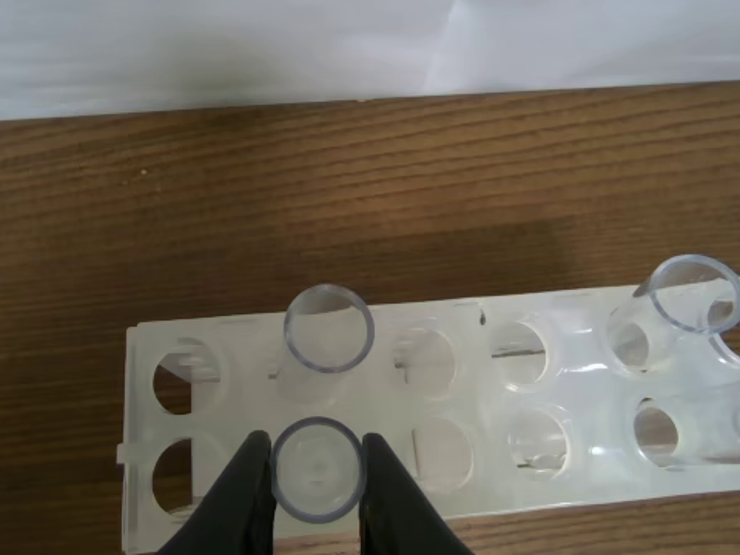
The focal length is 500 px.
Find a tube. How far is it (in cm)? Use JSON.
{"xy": [318, 466], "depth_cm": 8.3}
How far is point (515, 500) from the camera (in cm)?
12.2
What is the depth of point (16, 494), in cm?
19.9
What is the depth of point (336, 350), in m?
0.13
